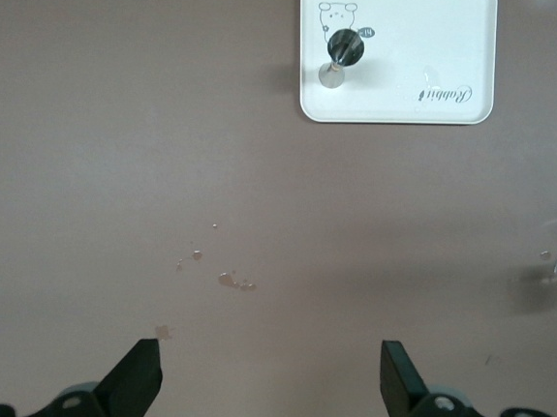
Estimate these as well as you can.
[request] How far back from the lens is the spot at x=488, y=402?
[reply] Around 62.0 cm.
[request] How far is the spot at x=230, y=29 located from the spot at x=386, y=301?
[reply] Around 49.9 cm.
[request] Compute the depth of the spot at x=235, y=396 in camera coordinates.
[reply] I'd estimate 61.5 cm.
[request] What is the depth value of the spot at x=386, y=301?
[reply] It's about 61.0 cm away.
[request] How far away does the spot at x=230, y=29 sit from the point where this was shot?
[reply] Depth: 58.7 cm.
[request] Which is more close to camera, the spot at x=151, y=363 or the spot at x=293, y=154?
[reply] Pretty sure it's the spot at x=151, y=363.
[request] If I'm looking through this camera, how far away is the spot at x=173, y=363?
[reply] Around 61.2 cm.
